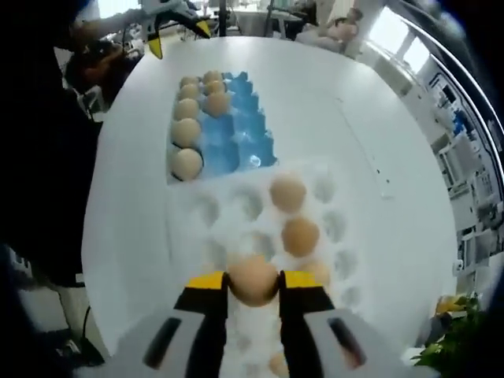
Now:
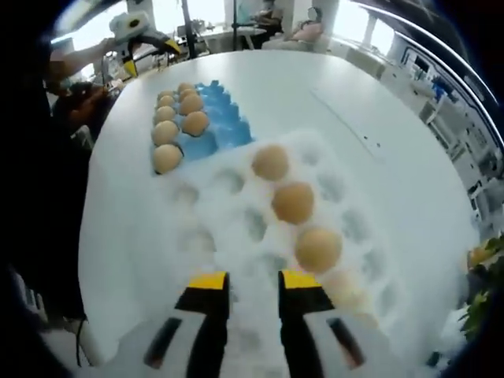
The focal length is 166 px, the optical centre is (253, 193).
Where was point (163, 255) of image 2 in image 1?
[157, 161]
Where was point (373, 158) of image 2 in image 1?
[329, 103]
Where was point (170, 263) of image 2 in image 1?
[164, 166]
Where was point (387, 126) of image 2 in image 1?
[350, 84]
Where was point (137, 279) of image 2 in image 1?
[134, 186]
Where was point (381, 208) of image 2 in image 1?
[330, 135]
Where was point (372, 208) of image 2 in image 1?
[322, 133]
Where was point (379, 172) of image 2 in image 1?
[333, 113]
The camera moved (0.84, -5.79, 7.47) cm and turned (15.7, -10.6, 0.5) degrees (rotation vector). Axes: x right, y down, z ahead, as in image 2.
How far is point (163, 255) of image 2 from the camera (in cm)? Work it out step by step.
Same point in image 1: (157, 161)
Lens distortion: too large to triangulate
Depth ≈ 17.0 cm
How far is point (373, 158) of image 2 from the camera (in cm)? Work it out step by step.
Same point in image 1: (329, 103)
Lens distortion: too large to triangulate
Depth ≈ 25.0 cm
